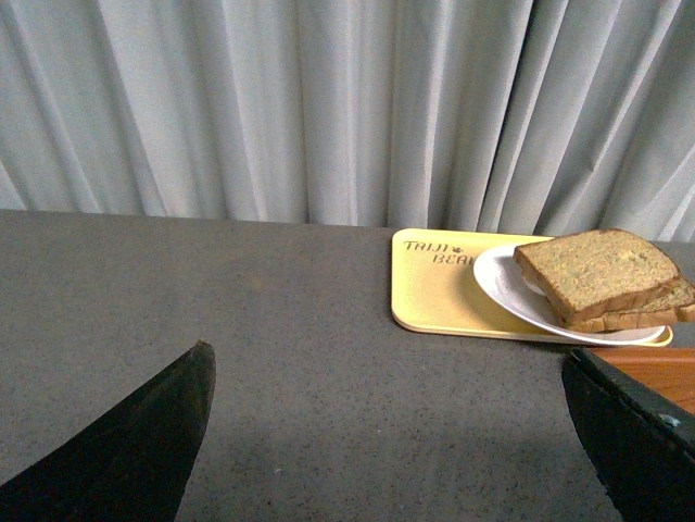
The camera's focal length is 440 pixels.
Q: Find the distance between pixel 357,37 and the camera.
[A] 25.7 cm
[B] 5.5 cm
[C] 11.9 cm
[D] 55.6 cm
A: D
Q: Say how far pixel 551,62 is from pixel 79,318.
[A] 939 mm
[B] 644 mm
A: B
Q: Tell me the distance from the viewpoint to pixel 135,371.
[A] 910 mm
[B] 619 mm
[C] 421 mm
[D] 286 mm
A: C
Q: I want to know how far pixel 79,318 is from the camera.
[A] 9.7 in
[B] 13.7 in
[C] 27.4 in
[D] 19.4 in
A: D
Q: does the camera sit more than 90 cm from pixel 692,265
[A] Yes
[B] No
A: B
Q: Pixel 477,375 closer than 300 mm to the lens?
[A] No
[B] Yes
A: A
